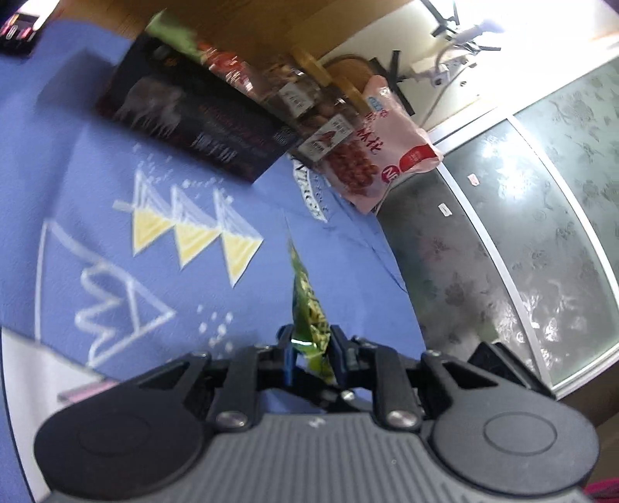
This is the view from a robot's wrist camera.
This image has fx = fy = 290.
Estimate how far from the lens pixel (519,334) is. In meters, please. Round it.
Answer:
0.56 m
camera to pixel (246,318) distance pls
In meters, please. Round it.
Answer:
0.21 m
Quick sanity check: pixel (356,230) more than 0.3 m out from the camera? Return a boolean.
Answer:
true
